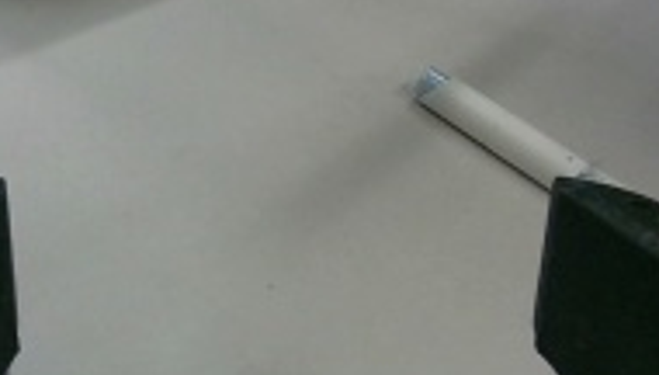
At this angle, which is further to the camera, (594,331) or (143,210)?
(143,210)

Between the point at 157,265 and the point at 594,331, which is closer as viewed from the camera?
the point at 594,331

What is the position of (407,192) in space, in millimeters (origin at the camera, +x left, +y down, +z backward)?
(-21, 1, -220)

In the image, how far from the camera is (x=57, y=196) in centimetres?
18.0

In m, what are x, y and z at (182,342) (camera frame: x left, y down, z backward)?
(0.033, 0.034, -0.163)

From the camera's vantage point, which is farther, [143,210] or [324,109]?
[324,109]

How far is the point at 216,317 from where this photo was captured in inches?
6.70

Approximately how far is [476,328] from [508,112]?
0.320 feet

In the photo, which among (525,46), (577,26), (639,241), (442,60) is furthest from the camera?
(577,26)

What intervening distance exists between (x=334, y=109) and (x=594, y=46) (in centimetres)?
13.3

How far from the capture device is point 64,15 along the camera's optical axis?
232 millimetres

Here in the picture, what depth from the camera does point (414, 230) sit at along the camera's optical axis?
21.0 centimetres

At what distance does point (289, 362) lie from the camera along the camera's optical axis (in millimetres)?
168

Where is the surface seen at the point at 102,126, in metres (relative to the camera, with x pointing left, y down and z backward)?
(0.063, -0.017, -0.202)

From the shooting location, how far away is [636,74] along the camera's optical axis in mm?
309

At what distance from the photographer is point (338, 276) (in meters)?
0.19

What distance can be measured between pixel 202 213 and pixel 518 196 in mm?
98

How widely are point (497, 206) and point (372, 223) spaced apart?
42 mm

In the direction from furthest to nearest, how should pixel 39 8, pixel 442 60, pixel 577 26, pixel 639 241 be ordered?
pixel 577 26 → pixel 442 60 → pixel 39 8 → pixel 639 241

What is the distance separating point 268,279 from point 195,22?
10.8cm

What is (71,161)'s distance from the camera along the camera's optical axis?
0.623 ft

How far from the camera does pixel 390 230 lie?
0.681 ft
